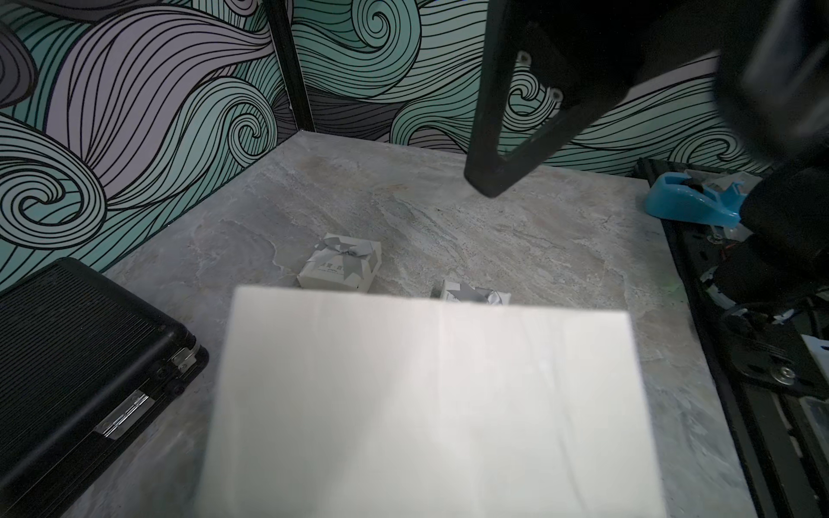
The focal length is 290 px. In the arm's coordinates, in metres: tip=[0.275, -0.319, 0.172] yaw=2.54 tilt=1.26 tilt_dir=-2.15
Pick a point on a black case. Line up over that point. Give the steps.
Black case: pixel (99, 360)
Where the gripper would land: (409, 428)
Gap right in the picture ≈ -0.258 m
Gap up in the picture ≈ 0.085 m
Picture right, in the arm's axes = (cos(yaw), sin(yaw)) = (cos(2.54), sin(2.54)) = (-0.824, 0.566)
Picture up, in the arm's axes = (-sin(yaw), cos(yaw)) = (-0.566, -0.824)
Move = gap right · picture right + gap up · picture up = -0.258 · (-0.824, 0.566) + 0.085 · (-0.566, -0.824) = (0.164, -0.216) m
Goal = tip + move = (0.275, -0.319) + (0.164, -0.216) = (0.439, -0.535) m
Distance to move = √(0.164² + (-0.216)²) = 0.271 m
Lined up before the move (within 0.02 m)? 0.271 ≥ 0.02, so no
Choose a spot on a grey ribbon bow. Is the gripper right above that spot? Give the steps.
Grey ribbon bow: pixel (355, 252)
Where the gripper would land: (409, 428)
Gap right in the picture ≈ -0.070 m
Gap up in the picture ≈ 0.219 m
Picture right, in the arm's axes = (cos(yaw), sin(yaw)) = (cos(2.54), sin(2.54)) = (-0.824, 0.566)
Picture up, in the arm's axes = (-sin(yaw), cos(yaw)) = (-0.566, -0.824)
Move = gap right · picture right + gap up · picture up = -0.070 · (-0.824, 0.566) + 0.219 · (-0.566, -0.824) = (-0.066, -0.220) m
Goal = tip + move = (0.275, -0.319) + (-0.066, -0.220) = (0.209, -0.539) m
Distance to move = √((-0.066)² + (-0.220)²) = 0.230 m
Lined up (within 0.02 m)? 0.230 ≥ 0.02, so no
